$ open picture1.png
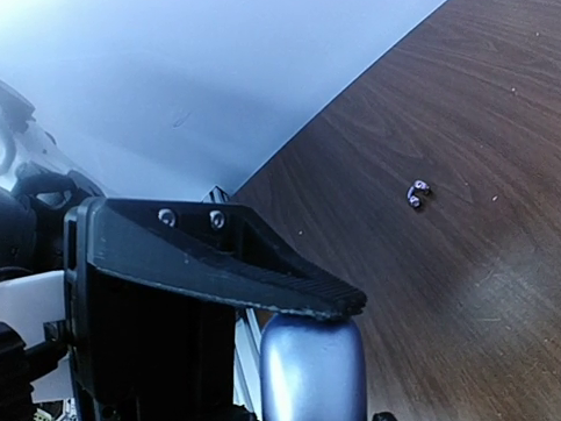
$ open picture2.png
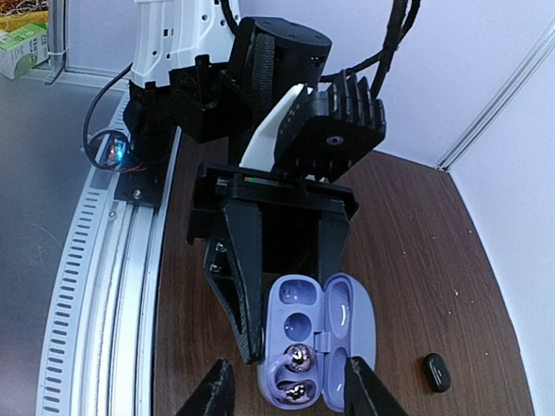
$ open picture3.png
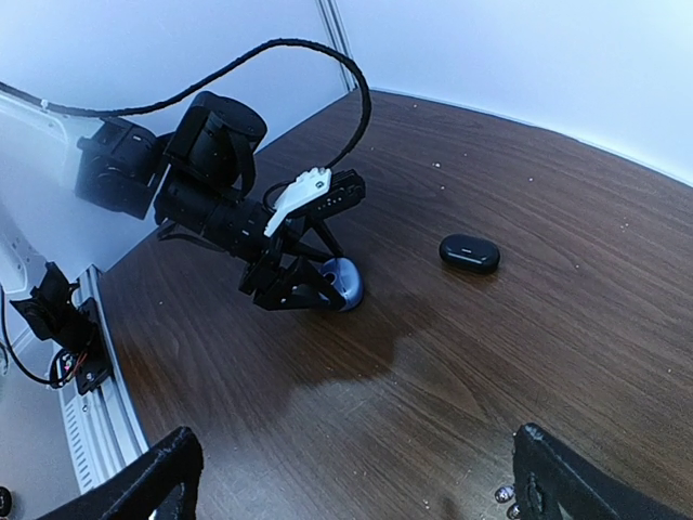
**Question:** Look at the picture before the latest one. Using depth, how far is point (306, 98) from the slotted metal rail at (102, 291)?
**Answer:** 33.9 centimeters

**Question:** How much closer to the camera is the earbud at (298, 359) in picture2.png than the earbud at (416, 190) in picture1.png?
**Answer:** 27.6 centimeters

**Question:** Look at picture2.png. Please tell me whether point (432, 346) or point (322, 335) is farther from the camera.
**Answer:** Point (432, 346)

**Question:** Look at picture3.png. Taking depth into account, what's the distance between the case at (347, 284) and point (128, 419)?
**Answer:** 31.7 centimeters

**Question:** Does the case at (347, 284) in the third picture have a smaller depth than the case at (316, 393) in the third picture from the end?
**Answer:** No

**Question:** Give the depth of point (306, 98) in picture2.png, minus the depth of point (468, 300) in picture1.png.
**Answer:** -18.5 centimeters

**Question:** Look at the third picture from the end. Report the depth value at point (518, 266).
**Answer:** 28.5 centimeters

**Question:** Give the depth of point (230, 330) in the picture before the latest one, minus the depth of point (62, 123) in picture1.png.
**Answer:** -22.0 centimeters

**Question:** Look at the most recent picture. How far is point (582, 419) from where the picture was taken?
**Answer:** 24.4 centimeters

